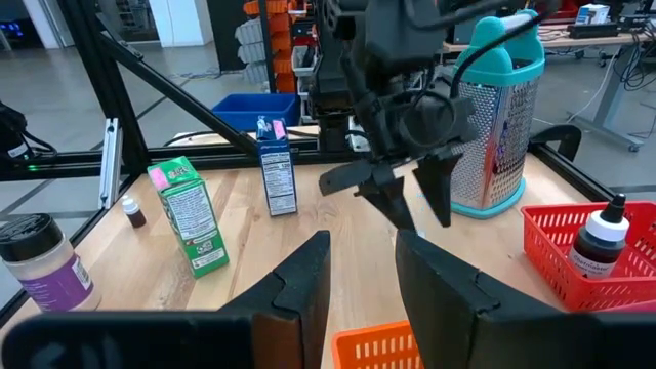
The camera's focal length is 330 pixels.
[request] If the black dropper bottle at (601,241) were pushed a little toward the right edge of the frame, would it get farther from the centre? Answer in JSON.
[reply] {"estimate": "yes"}
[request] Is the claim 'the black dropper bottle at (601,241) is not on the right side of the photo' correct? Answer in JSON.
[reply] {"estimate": "no"}
